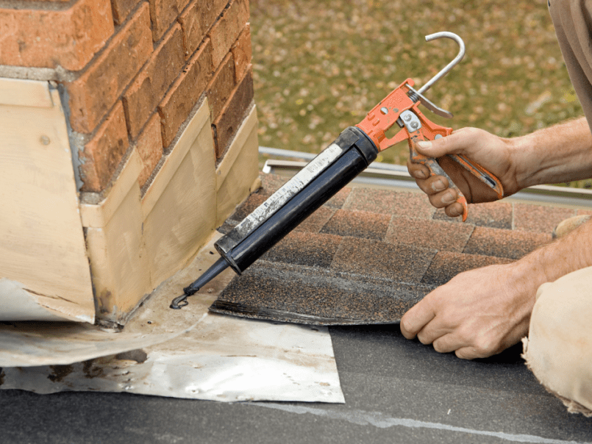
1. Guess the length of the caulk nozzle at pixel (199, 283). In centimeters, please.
around 6.9 cm
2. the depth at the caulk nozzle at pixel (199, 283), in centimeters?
around 87.8 cm
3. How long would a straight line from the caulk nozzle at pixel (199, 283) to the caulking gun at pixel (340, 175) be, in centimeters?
around 17.1 cm
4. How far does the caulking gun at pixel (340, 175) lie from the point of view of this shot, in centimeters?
around 88.0 cm
